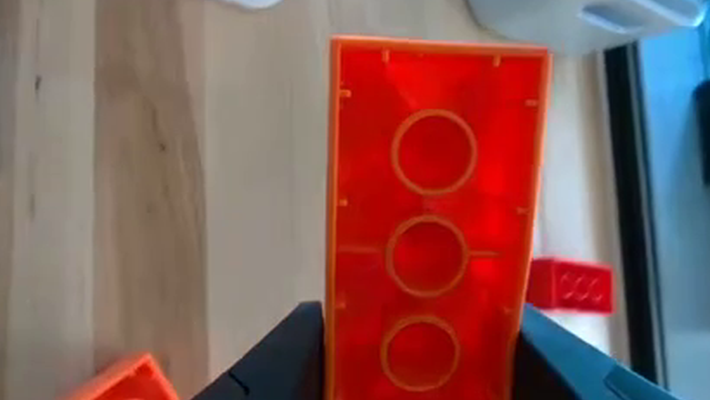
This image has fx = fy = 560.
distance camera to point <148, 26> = 22.3 centimetres
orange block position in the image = <437, 227>
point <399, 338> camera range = 8.6 centimetres
